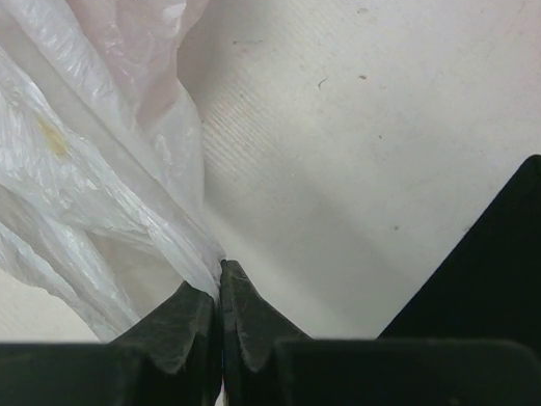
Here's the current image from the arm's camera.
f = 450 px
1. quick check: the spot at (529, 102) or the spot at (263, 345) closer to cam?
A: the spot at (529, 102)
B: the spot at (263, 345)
B: the spot at (263, 345)
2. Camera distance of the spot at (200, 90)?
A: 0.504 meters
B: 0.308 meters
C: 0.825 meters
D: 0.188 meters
B: 0.308 meters
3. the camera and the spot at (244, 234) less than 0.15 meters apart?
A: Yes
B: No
B: No
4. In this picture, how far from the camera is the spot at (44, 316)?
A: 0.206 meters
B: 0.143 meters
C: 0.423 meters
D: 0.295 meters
D: 0.295 meters
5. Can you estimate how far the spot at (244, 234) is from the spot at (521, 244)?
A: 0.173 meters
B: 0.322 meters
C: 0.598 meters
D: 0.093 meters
A: 0.173 meters
